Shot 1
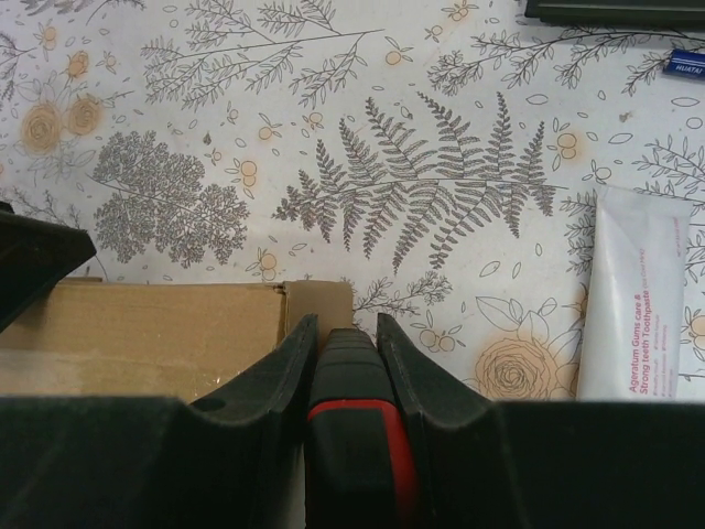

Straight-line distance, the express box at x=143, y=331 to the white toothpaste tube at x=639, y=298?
They're about 213 millimetres apart.

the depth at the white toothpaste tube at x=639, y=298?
That's 190 millimetres.

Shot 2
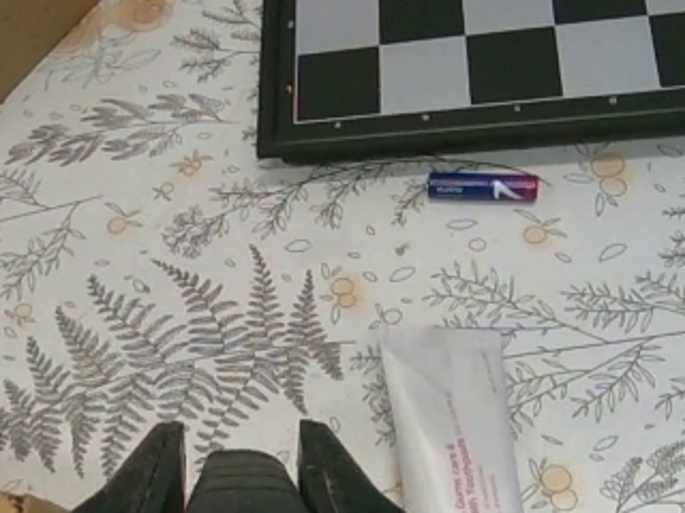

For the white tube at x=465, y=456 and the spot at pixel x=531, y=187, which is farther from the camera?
The spot at pixel x=531, y=187, by depth.

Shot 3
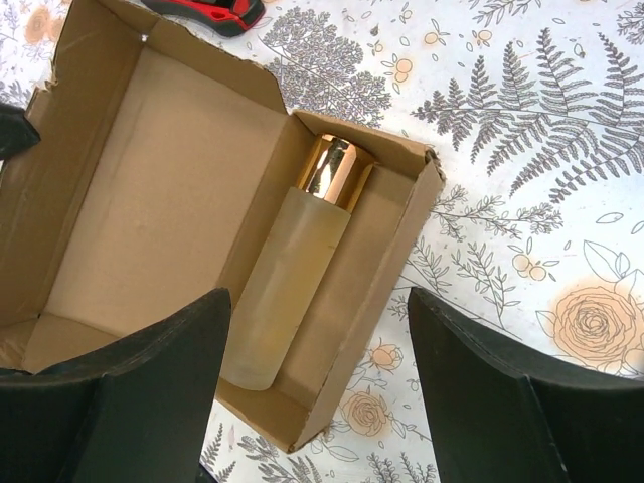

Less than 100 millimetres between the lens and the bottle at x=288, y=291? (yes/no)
no

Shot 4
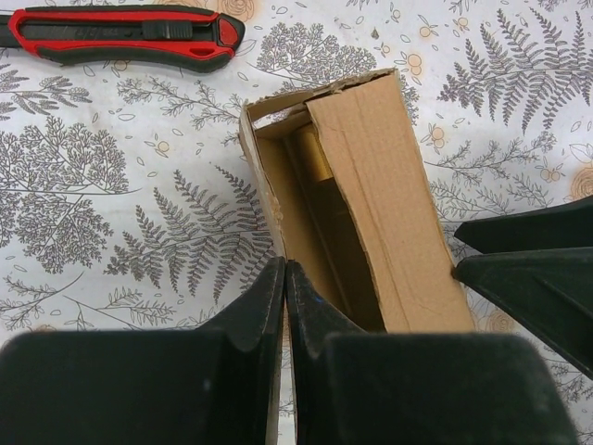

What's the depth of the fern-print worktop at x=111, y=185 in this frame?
That's 256 millimetres.

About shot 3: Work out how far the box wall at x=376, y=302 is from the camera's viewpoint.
I'd say 230 millimetres.

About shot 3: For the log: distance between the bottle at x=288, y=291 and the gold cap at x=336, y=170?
Straight line: 81 millimetres.

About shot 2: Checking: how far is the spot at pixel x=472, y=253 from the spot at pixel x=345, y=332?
Roughly 59 millimetres in a straight line.

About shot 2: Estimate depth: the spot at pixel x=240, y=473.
Depth: 118 millimetres.

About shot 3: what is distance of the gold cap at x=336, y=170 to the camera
Looks like 242 millimetres.

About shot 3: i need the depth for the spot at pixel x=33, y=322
Around 221 millimetres.

